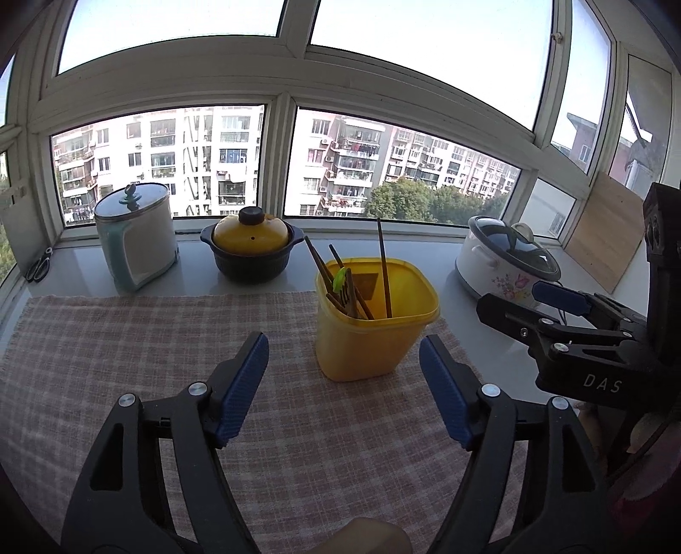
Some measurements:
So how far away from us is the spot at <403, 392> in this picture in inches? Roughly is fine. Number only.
14
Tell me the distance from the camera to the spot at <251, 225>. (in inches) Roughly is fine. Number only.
18
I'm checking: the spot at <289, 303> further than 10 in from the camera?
yes
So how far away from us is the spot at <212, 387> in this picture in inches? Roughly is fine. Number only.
3
